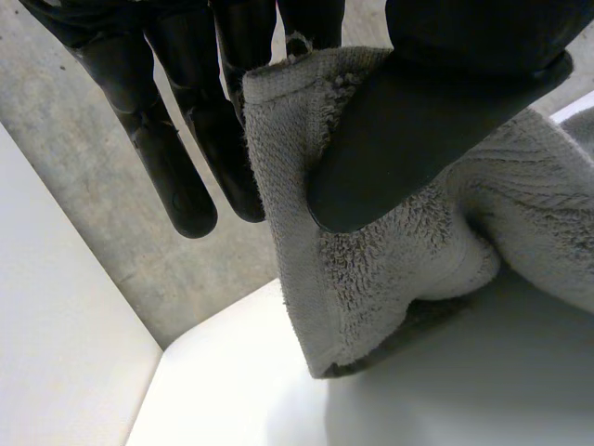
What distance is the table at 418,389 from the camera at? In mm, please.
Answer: 262 mm.
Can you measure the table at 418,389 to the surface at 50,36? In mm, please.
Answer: 689 mm.
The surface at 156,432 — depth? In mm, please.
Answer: 413 mm.
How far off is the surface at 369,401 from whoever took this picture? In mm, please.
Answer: 281 mm.
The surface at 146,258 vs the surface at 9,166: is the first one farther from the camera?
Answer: Yes.
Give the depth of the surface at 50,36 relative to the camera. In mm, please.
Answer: 557 mm.
